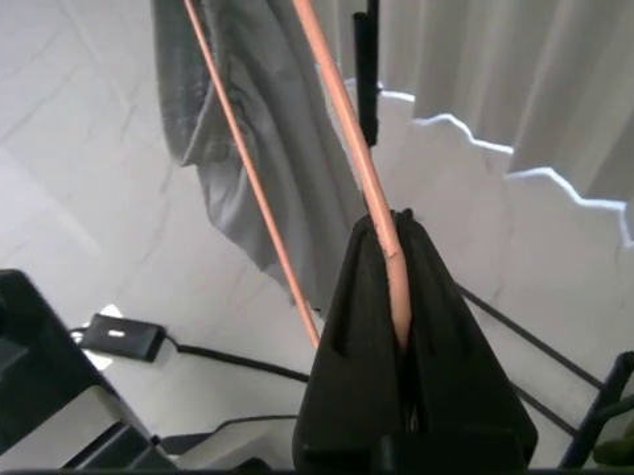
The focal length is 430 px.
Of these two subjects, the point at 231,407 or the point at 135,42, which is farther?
the point at 135,42

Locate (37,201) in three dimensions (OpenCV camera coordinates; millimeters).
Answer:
(-960, -126, 1538)

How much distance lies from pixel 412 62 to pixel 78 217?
1.274 meters

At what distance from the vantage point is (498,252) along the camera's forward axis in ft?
4.108

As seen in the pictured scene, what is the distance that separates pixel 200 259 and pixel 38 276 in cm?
48.4

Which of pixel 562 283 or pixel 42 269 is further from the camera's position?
pixel 42 269

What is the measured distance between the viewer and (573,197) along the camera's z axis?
132.0 cm

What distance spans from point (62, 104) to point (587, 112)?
6.390ft

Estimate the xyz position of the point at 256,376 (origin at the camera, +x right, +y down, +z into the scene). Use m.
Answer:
(-0.155, 0.366, 1.134)

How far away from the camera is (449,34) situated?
131.7 centimetres

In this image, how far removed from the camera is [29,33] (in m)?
2.161

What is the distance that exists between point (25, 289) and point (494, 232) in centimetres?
118.5

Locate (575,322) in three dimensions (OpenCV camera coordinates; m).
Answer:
(0.707, 0.233, 1.106)

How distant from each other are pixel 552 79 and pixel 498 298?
632 mm

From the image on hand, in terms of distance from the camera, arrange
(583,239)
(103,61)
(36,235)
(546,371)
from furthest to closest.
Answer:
1. (103,61)
2. (36,235)
3. (583,239)
4. (546,371)

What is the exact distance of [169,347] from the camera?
1.195 metres

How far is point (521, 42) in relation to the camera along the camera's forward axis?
3.791 feet

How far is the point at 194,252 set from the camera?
4.529 feet

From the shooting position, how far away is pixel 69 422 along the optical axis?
43.3cm

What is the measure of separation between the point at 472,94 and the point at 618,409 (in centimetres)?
102.5

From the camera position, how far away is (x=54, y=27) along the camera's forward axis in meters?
2.183

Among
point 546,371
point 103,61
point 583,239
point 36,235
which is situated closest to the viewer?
point 546,371

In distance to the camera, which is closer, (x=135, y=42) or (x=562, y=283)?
(x=562, y=283)
